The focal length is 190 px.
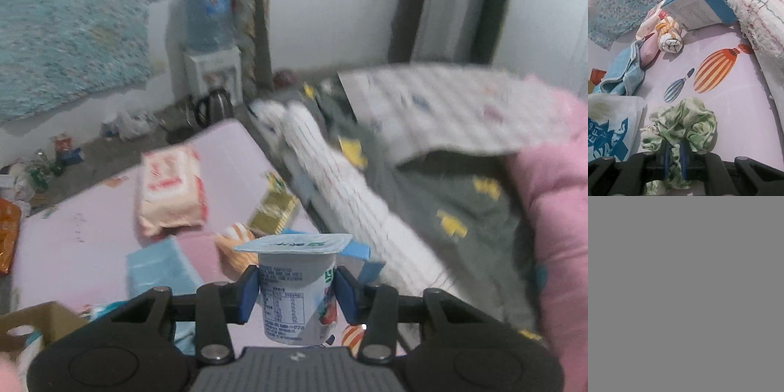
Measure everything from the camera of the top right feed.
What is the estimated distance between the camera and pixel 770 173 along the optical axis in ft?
0.239

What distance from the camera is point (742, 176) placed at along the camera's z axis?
0.076m

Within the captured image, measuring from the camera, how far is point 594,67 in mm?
1771

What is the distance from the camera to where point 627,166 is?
0.253ft

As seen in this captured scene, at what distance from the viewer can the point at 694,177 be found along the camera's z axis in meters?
0.087

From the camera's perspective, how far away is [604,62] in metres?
1.947

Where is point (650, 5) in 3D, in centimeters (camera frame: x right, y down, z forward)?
(-32.6, -89.8, 161.1)

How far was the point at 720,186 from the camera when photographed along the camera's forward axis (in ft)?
0.211

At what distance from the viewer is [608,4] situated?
157.9 cm

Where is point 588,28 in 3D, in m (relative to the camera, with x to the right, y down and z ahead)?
(-1.066, -0.787, 1.757)

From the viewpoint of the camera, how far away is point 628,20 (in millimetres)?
1714

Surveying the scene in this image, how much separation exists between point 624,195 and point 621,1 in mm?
1900

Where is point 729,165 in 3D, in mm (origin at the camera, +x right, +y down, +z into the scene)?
(22, 33, 86)
